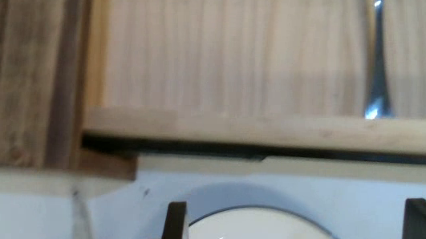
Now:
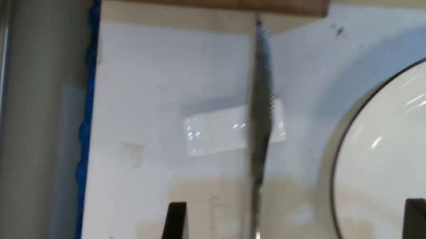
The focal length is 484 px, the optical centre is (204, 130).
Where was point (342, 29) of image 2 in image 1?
[148, 190]
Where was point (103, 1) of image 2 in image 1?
out of view
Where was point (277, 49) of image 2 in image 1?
[98, 208]
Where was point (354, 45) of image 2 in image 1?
[157, 203]
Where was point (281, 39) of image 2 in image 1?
[101, 200]
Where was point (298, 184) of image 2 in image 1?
out of view
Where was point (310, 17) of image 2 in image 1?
[123, 181]
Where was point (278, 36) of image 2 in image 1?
[99, 197]
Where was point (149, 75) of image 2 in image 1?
out of view
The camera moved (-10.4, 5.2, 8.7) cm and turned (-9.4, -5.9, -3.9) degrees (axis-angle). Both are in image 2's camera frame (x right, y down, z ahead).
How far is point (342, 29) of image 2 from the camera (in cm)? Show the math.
Same point in image 1: (148, 190)
Lens distortion: small
With the camera's turn undone = (148, 190) rotated by (9.4, 5.9, 3.9) degrees = (197, 108)
Shift in x = 197 - 342 = -145 px
Pixels from centre = 197 - 204 = -7 px
Depth = (focal length * move right - pixels from centre * move ahead) / shift = (484 * (-10.4) - (-7) * 8.7) / (-145) = (-5033.6 - (-60.9)) / (-145) = -4972.7 / (-145) = 34.3 cm
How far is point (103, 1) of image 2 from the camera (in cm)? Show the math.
Same point in image 1: out of view, so can't triangulate
Depth by eye ≈ 39.9 cm
